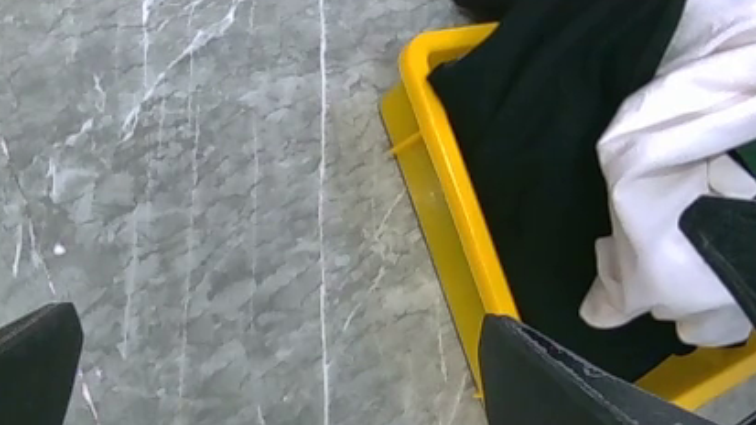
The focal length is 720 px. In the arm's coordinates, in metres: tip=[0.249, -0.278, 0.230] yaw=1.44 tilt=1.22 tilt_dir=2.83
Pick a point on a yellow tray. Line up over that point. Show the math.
Yellow tray: at (689, 381)
Where the gripper would land: (96, 395)
Gap right in the picture ≈ 0.332 m
Gap up in the picture ≈ 0.020 m
Picture right, in the arm's axes = (cos(yaw), sin(yaw)) = (cos(1.44), sin(1.44)) = (0.130, 0.991)
Picture up, in the arm's axes = (-sin(yaw), cos(yaw)) = (-0.991, 0.130)
Move = gap right * picture right + gap up * picture up = 0.332 * (0.130, 0.991) + 0.020 * (-0.991, 0.130) = (0.023, 0.332) m
Goal = tip + move = (0.249, -0.278) + (0.023, 0.332) = (0.272, 0.054) m
Length of the move = sqrt(0.023^2 + 0.332^2) = 0.333 m
Lined up before moving (within 0.02 m)? 0.333 >= 0.02, so no
